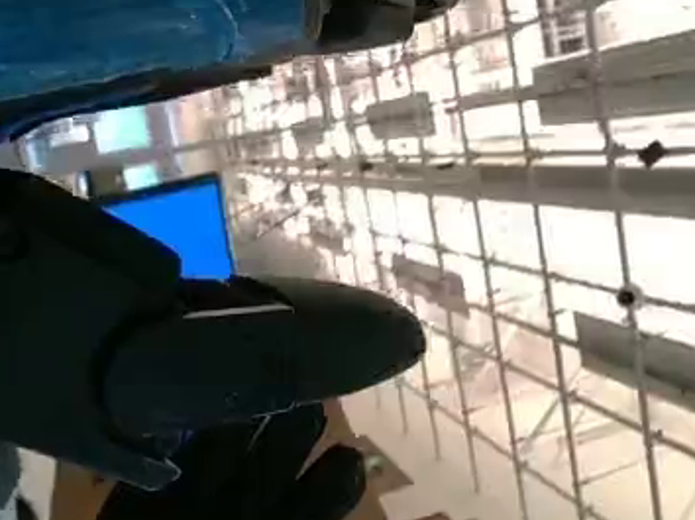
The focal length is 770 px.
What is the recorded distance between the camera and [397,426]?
551.4 centimetres

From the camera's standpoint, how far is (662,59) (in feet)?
9.953

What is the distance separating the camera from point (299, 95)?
6017 mm

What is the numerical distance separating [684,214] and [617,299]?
616 millimetres

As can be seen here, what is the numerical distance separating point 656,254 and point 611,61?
2.792 feet

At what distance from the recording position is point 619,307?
3630 mm

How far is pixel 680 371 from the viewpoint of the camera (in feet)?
11.005

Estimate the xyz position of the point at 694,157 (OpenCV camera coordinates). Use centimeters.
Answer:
(134.0, -39.7, 299.2)

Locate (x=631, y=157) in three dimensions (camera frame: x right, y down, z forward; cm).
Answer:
(121.2, -44.0, 330.6)

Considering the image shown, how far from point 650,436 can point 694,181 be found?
1.230 m

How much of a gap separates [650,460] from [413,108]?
94.77 inches

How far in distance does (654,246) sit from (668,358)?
48.7 centimetres

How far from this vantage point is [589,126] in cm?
351.7

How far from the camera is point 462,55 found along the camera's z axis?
4.310m

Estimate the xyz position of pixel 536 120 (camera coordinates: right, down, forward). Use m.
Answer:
(0.952, -0.705, 3.869)

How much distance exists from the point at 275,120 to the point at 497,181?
2.501 m

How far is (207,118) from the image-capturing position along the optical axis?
5927 mm

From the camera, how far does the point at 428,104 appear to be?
4.635 meters
